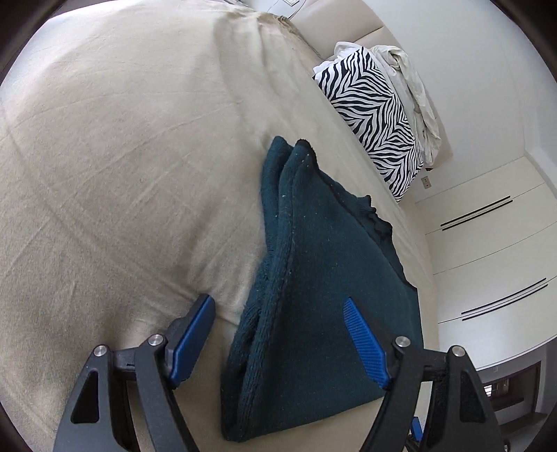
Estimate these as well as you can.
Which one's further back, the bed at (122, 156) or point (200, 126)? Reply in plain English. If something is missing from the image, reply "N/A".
It's point (200, 126).
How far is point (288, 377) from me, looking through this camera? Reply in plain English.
Roughly 121 millimetres from the viewpoint.
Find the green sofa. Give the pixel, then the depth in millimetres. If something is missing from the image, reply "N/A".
N/A
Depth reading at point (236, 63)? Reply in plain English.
The camera is 204 millimetres from point (236, 63).
